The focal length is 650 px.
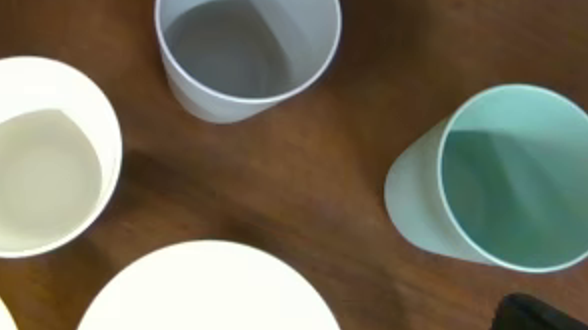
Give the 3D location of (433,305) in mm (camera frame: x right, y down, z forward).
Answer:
(68, 70, 353)

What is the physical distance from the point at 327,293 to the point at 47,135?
0.161m

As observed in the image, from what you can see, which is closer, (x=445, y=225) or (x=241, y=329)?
(x=445, y=225)

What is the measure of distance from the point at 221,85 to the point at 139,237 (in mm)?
90

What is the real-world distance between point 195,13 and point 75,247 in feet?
0.431

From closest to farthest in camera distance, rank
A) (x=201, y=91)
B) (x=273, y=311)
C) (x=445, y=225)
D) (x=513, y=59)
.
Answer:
1. (x=201, y=91)
2. (x=445, y=225)
3. (x=273, y=311)
4. (x=513, y=59)

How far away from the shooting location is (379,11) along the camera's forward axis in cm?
37.7

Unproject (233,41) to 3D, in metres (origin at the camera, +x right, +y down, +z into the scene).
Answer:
(-0.033, -0.066, 0.341)

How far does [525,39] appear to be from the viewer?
396mm

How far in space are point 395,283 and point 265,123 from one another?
0.344ft

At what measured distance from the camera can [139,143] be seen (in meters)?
0.330

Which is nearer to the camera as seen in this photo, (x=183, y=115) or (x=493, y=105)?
(x=493, y=105)

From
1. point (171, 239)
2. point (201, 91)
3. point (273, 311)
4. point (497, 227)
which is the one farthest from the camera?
point (497, 227)

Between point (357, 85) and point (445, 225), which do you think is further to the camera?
point (357, 85)

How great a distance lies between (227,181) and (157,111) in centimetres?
5.2

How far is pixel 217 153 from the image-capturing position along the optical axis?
33.9 centimetres

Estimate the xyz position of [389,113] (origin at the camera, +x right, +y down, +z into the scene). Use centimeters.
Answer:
(5.0, -2.9, 36.7)

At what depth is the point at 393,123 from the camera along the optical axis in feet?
1.200

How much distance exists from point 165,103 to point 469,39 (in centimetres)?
17.8

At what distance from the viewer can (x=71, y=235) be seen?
0.239 metres

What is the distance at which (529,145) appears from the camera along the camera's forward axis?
0.327 meters

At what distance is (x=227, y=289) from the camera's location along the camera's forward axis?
30.1 centimetres

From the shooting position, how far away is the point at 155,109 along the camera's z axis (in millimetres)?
335
